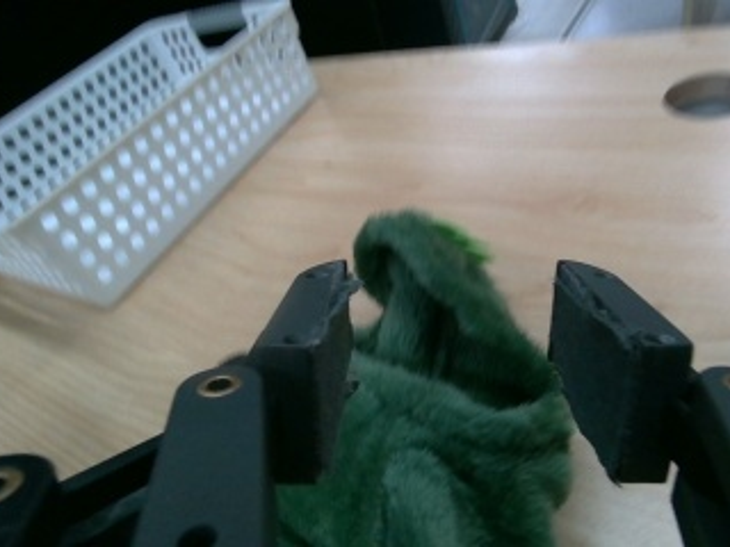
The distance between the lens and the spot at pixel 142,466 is 69 mm.
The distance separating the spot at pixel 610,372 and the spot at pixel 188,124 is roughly 354 mm.
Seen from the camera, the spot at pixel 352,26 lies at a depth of 1216 mm.
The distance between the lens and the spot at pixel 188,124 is 363 mm.
